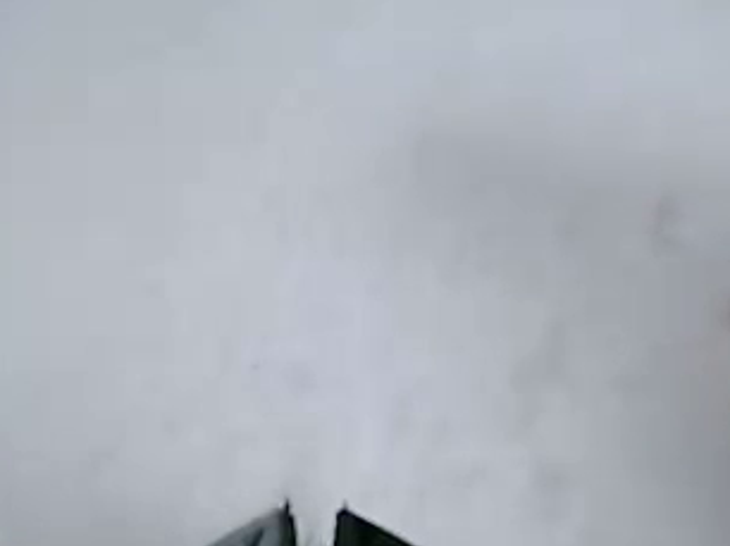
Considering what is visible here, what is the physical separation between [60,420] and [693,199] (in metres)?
0.14

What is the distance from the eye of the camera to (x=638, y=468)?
0.20 meters

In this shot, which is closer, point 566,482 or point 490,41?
point 566,482

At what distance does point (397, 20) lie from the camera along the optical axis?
0.845ft

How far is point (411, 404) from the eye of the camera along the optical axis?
0.21 m

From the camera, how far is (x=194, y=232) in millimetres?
237

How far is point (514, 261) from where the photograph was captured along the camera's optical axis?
8.69 inches

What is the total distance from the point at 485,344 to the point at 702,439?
0.04 meters

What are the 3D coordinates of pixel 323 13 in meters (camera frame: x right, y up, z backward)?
(-0.010, 0.062, -0.263)

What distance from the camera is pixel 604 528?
0.627ft

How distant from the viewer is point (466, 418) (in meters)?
0.20

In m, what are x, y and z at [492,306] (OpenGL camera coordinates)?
(0.025, -0.007, -0.216)

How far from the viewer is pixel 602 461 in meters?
0.20

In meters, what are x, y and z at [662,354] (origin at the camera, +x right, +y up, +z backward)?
(0.056, -0.015, -0.206)

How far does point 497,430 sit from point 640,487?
0.090ft

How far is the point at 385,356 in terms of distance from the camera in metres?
0.21

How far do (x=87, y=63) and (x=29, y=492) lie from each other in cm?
11.0

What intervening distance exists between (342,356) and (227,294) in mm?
30
